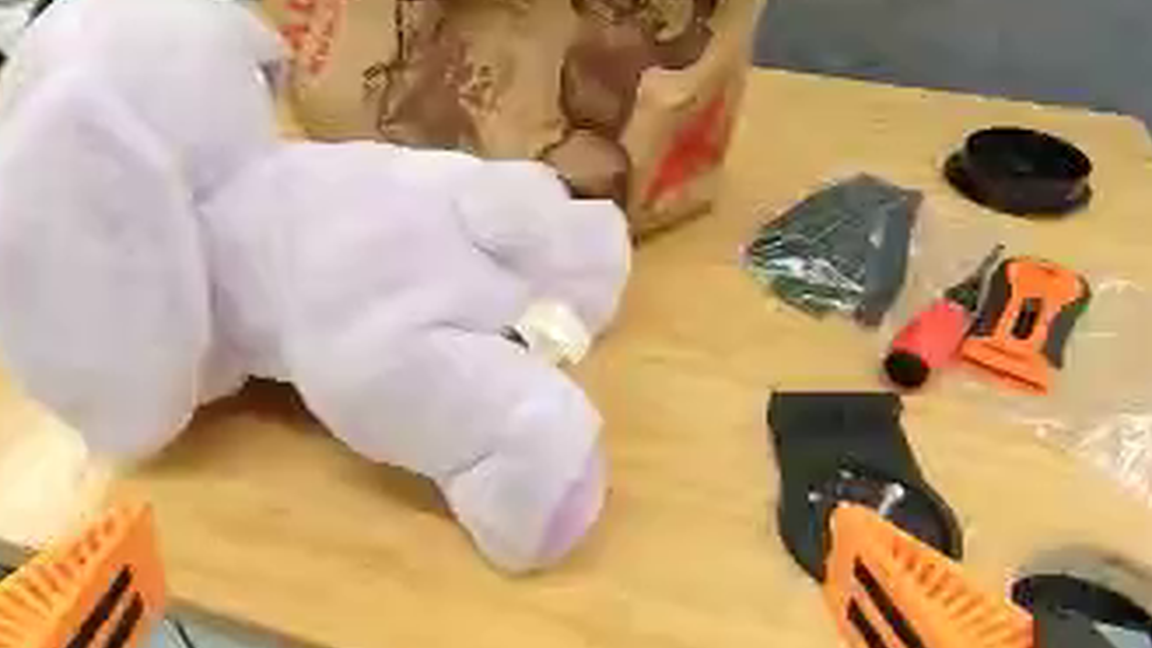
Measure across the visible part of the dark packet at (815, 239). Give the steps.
Real span ≈ 8.7 cm
Opposite edges: (762, 230), (910, 257)
Span in the image = √((910 − 762)² + (257 − 230)²) = 150 px
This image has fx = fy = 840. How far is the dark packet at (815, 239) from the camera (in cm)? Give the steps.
Distance from the camera = focal length × real span / span in the image = 840 × 8.7 / 150 = 48.7 cm
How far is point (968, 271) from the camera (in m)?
0.496
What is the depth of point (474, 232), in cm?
33.7
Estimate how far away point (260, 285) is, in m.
0.345
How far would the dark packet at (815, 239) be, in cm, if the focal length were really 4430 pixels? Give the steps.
Distance from the camera = focal length × real span / span in the image = 4430 × 8.7 / 150 = 256.9 cm
